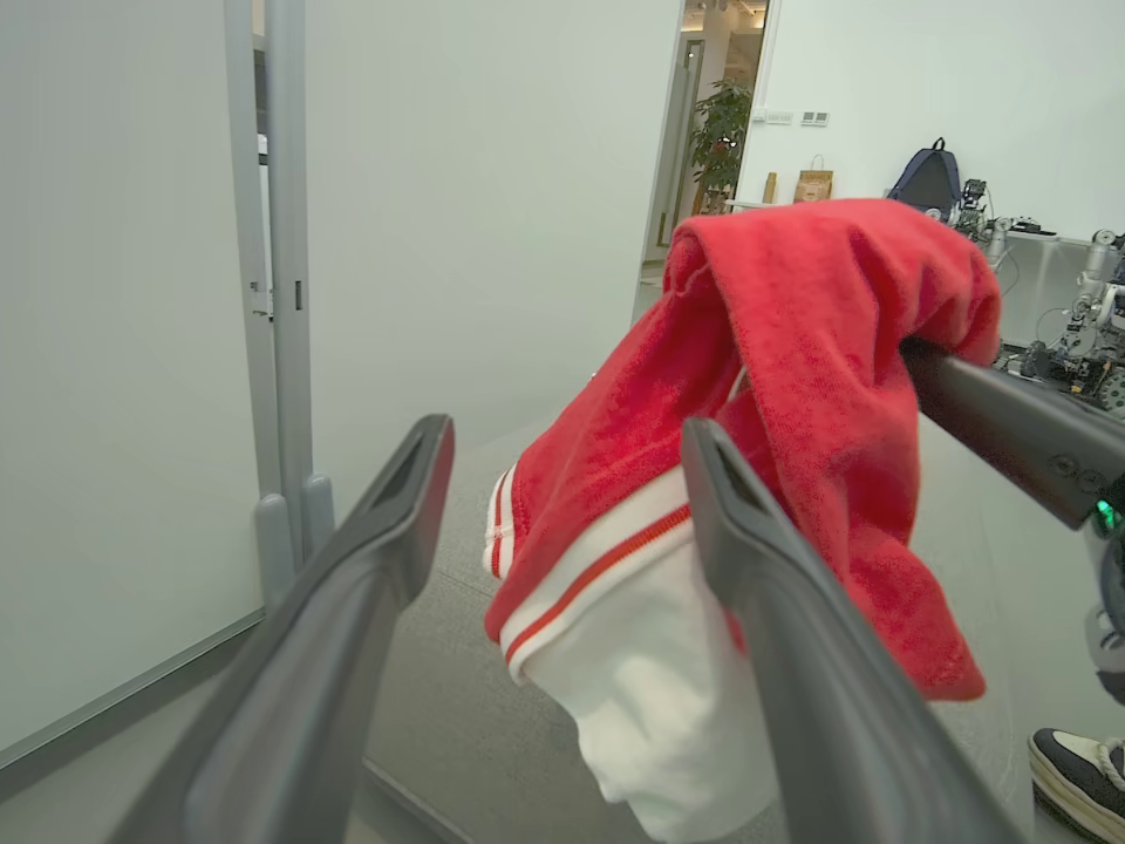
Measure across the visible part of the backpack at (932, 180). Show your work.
Actual size ≈ 34.8 cm
Edges: (908, 164), (961, 199)
Apparent size = √((961 - 908)² + (199 - 164)²) = 64 px
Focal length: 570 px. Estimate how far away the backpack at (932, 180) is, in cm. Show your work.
Distance from the camera = focal length · actual size / apparent size = 570 · 34.8 / 64 = 309.9 cm
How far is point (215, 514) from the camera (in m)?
0.687
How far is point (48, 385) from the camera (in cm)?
50.6
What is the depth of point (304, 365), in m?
0.722
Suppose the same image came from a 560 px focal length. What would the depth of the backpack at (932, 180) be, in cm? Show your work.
Distance from the camera = focal length · actual size / apparent size = 560 · 34.8 / 64 = 304.5 cm
